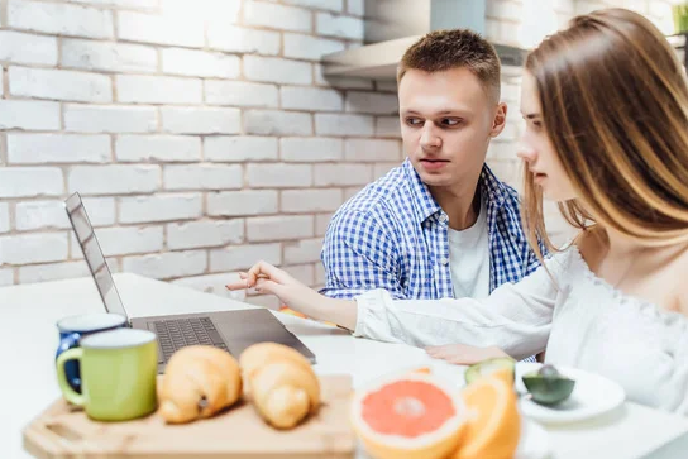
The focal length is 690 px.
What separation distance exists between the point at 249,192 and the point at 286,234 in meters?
0.22

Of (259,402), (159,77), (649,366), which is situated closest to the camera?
(259,402)

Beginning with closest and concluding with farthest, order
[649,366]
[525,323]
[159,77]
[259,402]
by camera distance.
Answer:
1. [259,402]
2. [649,366]
3. [525,323]
4. [159,77]

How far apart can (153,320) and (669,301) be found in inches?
37.6

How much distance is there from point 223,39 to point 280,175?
51 centimetres

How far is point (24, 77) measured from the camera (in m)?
1.92

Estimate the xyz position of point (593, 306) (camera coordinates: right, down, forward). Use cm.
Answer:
(41, 13, 114)

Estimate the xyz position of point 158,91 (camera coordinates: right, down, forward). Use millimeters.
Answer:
(-595, -442, 2203)

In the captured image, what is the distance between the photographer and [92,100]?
2061 millimetres

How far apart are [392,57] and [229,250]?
0.87m

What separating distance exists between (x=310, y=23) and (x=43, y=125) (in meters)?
1.05

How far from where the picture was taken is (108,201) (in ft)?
6.94

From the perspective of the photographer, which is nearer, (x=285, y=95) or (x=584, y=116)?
(x=584, y=116)

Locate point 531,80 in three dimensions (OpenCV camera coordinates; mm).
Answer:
(296, -235, 1094)

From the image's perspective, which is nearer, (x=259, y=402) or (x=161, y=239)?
(x=259, y=402)

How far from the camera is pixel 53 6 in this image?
77.4 inches

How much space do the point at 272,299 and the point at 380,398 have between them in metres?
1.89

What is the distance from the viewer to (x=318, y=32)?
2578mm

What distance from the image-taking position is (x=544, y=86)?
107 centimetres

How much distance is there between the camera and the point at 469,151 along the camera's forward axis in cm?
176

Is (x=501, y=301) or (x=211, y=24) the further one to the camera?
(x=211, y=24)

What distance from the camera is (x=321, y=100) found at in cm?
261

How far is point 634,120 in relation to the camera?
104cm
